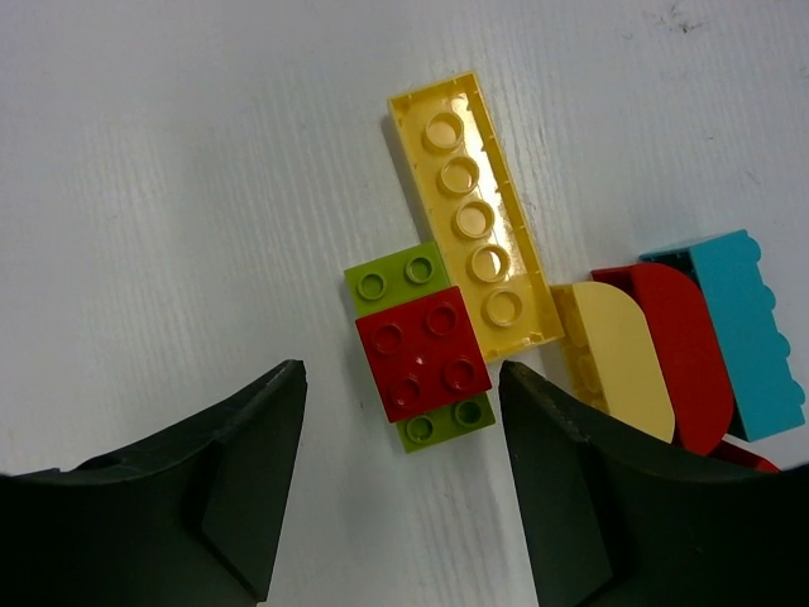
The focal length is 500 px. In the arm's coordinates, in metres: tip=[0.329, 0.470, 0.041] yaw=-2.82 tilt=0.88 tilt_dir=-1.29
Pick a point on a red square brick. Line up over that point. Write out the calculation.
Red square brick: pixel (420, 353)
Spot straight below the gripper: (400, 371)
Error right in the picture: about 0.005 m
Error up in the picture: about 0.006 m
Picture right, in the arm's axes = (cos(yaw), sin(yaw)) = (cos(-2.82), sin(-2.82)) = (-0.949, -0.316)
Picture up, in the arm's axes = (-sin(yaw), cos(yaw)) = (0.316, -0.949)
Move = error right * picture right + error up * picture up = 0.005 * (-0.949, -0.316) + 0.006 * (0.316, -0.949) = (-0.003, -0.007) m
Goal = tip + move = (0.329, 0.470) + (-0.003, -0.007) = (0.326, 0.463) m
Length of the move = sqrt((-0.003)^2 + (-0.007)^2) = 0.008 m
Already lined up (within 0.02 m)? 0.008 < 0.02, so yes
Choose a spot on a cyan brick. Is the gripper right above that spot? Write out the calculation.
Cyan brick: pixel (745, 334)
Spot straight below the gripper: (400, 371)
Error right in the picture: about 0.103 m
Error up in the picture: about 0.010 m
Picture right, in the arm's axes = (cos(yaw), sin(yaw)) = (cos(-2.82), sin(-2.82)) = (-0.949, -0.316)
Picture up, in the arm's axes = (-sin(yaw), cos(yaw)) = (0.316, -0.949)
Move = error right * picture right + error up * picture up = 0.103 * (-0.949, -0.316) + 0.010 * (0.316, -0.949) = (-0.095, -0.042) m
Goal = tip + move = (0.329, 0.470) + (-0.095, -0.042) = (0.234, 0.428) m
Length of the move = sqrt((-0.095)^2 + (-0.042)^2) = 0.104 m
Lined up (within 0.02 m)? 0.104 >= 0.02, so no
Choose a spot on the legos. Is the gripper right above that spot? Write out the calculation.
Legos: pixel (474, 242)
Spot straight below the gripper: (400, 371)
Error right in the picture: about 0.026 m
Error up in the picture: about 0.041 m
Picture right, in the arm's axes = (cos(yaw), sin(yaw)) = (cos(-2.82), sin(-2.82)) = (-0.949, -0.316)
Picture up, in the arm's axes = (-sin(yaw), cos(yaw)) = (0.316, -0.949)
Move = error right * picture right + error up * picture up = 0.026 * (-0.949, -0.316) + 0.041 * (0.316, -0.949) = (-0.012, -0.047) m
Goal = tip + move = (0.329, 0.470) + (-0.012, -0.047) = (0.317, 0.423) m
Length of the move = sqrt((-0.012)^2 + (-0.047)^2) = 0.049 m
Lined up (within 0.02 m)? 0.049 >= 0.02, so no
